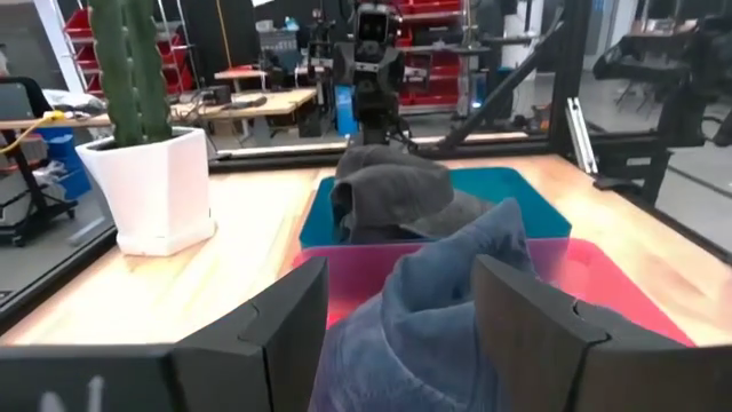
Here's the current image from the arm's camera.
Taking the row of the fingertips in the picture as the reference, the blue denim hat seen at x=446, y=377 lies below it.
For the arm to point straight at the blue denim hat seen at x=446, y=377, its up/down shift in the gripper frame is 0.11 m down.
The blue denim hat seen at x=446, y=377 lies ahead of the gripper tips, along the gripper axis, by 0.07 m.
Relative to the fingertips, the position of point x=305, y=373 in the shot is lower.
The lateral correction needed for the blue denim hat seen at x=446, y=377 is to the right.
